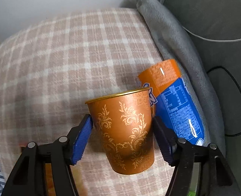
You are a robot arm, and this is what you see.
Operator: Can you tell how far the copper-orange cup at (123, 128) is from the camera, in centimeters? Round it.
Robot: approx. 9 centimeters
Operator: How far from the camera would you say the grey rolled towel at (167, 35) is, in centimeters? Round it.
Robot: approx. 16 centimeters
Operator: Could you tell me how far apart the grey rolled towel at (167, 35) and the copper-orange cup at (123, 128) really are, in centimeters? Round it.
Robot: approx. 17 centimeters
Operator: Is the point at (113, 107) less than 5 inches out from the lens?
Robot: yes
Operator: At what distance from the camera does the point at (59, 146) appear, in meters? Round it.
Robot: approx. 0.07 meters
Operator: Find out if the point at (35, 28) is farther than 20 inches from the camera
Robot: no
